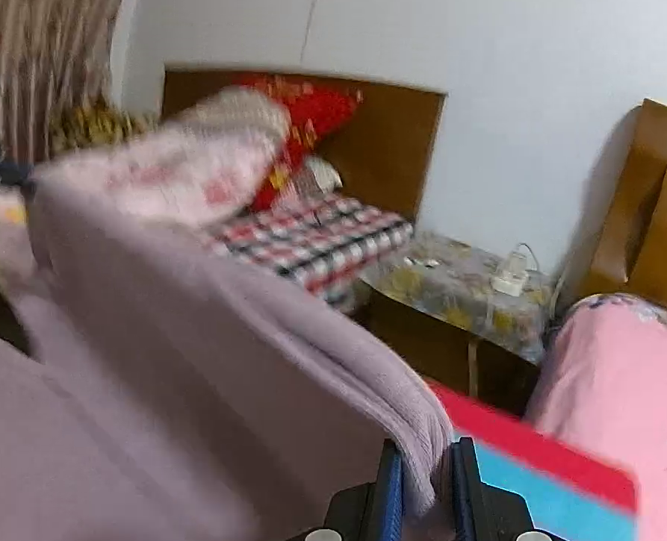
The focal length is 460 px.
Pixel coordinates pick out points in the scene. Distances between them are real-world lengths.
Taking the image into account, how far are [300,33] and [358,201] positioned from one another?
0.73m

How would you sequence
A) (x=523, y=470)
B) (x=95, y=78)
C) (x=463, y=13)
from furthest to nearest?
(x=95, y=78) > (x=463, y=13) > (x=523, y=470)

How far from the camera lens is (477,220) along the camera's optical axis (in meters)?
1.46

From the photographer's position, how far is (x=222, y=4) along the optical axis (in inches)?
72.47

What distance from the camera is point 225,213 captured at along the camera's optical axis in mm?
1241

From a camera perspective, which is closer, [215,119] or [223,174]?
[223,174]

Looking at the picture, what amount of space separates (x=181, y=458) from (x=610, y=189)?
1.37 meters

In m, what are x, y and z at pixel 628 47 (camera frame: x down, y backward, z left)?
(-0.710, -1.054, -0.815)

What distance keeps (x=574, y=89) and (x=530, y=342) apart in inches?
30.87

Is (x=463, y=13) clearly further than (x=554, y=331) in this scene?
Yes

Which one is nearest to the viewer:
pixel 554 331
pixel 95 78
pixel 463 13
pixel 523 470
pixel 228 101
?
pixel 523 470

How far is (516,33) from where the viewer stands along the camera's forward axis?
123.5cm

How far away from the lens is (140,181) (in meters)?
1.43

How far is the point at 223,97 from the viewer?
1.55 m

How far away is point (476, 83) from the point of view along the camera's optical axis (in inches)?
53.18

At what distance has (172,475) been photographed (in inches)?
8.61

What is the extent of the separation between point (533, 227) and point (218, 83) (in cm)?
143.7

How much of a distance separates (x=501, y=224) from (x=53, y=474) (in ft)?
4.68

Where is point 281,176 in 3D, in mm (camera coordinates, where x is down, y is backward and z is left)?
(-290, -1407, 166)

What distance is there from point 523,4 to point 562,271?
88.9cm

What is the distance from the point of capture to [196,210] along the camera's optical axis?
1184mm

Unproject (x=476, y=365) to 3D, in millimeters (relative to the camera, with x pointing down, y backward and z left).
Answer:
(255, -1190, -386)
